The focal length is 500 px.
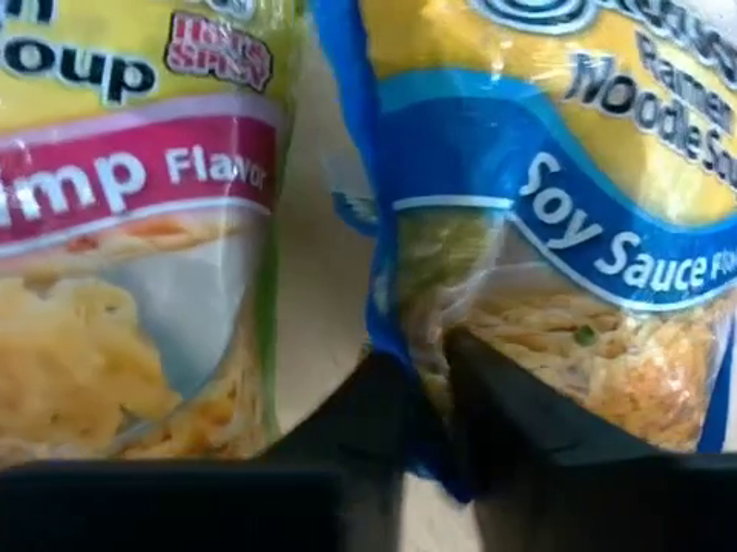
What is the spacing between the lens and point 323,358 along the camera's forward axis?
0.136m

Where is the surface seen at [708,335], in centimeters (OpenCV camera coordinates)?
(6.8, 1.2, 9.6)

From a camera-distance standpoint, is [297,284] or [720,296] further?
[297,284]

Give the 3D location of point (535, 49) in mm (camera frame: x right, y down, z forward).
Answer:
(26, -36, 77)

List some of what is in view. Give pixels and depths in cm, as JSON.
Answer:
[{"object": "blue soy ramen pack", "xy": [594, 230], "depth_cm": 8.3}, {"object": "shrimp pack", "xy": [85, 230], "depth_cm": 7.9}]

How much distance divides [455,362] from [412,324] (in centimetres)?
1.1

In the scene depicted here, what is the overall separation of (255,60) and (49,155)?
3.9 cm

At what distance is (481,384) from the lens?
0.272 feet

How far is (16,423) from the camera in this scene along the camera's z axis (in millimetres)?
75

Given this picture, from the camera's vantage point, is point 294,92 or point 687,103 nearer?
point 687,103

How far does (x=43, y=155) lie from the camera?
0.258 feet

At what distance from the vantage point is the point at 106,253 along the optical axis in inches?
3.10

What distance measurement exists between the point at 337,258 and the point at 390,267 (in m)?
0.048

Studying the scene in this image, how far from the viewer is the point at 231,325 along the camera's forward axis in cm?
8.8

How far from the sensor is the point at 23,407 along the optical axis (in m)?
0.074

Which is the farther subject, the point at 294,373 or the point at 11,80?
the point at 294,373

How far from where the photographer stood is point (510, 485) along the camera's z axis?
0.078 meters

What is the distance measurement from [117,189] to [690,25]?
10.7 centimetres
